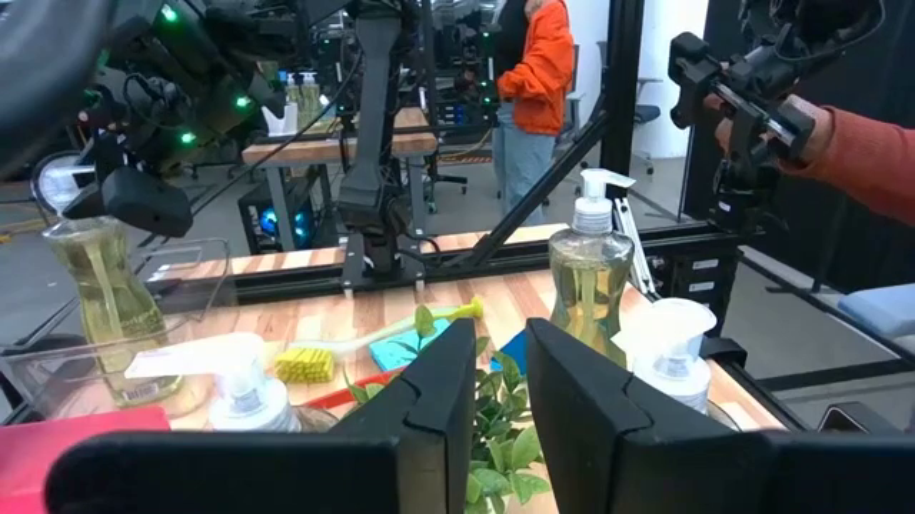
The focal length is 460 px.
finger-to-bottle @ <592, 250> gap (mm)	248
